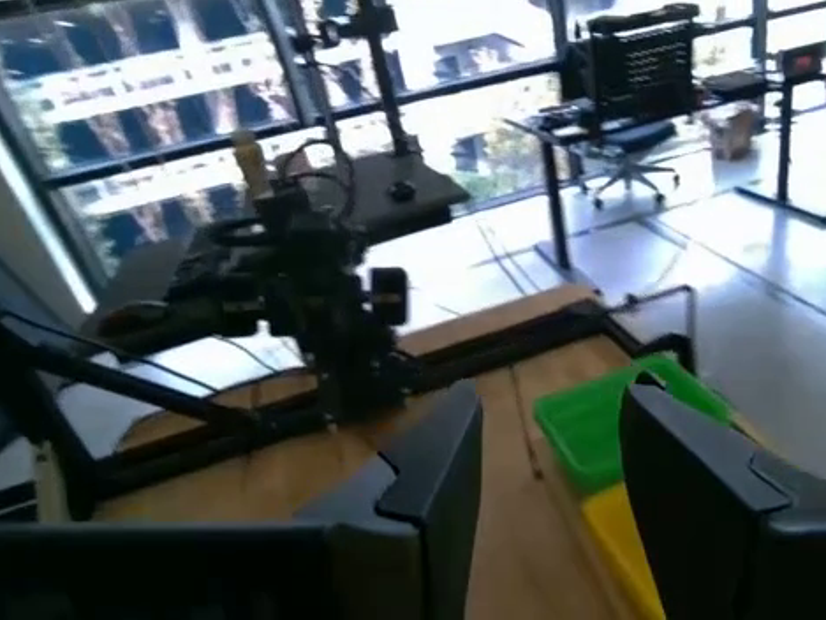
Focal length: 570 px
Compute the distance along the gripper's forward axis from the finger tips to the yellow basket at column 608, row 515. 26.3 cm.
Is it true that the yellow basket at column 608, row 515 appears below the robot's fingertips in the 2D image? Yes.
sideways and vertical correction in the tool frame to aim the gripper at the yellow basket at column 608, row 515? 7.4 cm right; 25.3 cm down.
